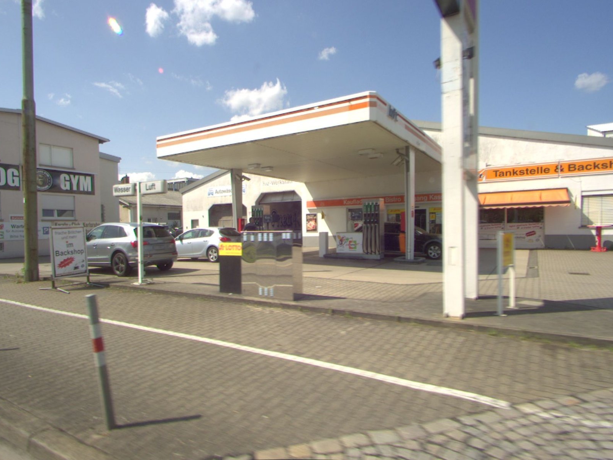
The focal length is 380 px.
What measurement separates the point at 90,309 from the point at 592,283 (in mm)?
11594

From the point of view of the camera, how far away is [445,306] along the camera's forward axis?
624cm

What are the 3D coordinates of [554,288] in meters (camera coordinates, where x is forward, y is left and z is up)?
(8.93, -5.74, -1.30)

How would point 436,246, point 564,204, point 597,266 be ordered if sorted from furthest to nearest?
point 564,204 > point 436,246 > point 597,266

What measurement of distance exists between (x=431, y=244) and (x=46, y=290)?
1349cm

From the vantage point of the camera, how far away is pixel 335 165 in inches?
723

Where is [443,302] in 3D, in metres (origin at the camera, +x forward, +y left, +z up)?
(6.59, -2.36, -1.21)

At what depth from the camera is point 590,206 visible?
59.2ft

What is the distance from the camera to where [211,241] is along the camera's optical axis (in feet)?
51.4

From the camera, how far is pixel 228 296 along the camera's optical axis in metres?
7.33

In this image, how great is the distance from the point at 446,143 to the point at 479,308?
259cm

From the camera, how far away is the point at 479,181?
266 inches

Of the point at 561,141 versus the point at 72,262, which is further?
the point at 561,141

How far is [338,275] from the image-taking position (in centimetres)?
1124

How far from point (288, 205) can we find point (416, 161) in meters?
15.6

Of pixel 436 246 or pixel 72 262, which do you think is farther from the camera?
pixel 436 246

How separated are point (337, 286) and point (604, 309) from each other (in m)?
5.06

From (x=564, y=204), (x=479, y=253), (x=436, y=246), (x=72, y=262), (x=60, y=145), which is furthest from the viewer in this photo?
(x=60, y=145)

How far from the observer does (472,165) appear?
19.8 feet

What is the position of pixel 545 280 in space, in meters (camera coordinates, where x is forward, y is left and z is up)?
(10.24, -6.34, -1.28)

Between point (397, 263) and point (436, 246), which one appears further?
point (436, 246)

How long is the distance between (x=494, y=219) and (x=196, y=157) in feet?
63.2

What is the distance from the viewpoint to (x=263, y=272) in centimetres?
1402
